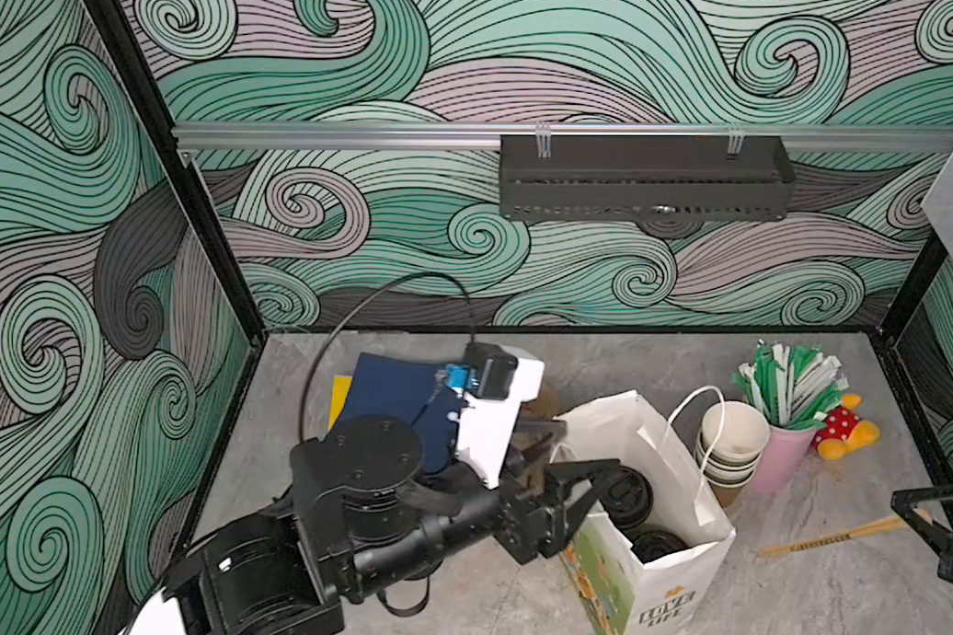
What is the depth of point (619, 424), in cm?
83.5
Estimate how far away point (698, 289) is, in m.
1.211
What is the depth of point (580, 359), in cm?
119.5
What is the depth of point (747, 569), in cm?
93.5
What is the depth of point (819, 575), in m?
0.934
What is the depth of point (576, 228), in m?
1.106
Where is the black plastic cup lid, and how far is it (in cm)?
(665, 542), 82.5 cm
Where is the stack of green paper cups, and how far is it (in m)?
(731, 456), 0.872 m
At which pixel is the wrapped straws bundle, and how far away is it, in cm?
(795, 388), 94.6 cm
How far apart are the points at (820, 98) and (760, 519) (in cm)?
60.8
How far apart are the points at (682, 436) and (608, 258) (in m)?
0.492
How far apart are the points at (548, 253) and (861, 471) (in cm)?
61.5
